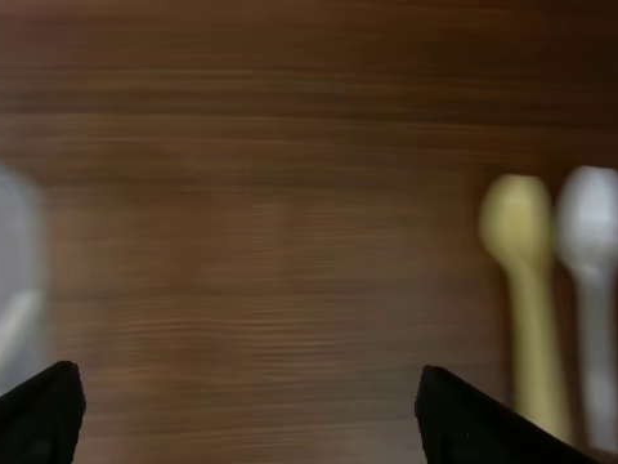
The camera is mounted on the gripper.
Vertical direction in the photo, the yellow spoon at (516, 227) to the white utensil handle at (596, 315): down.
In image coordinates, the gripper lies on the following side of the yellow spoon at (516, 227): left.
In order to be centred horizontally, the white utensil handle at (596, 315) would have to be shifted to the left.
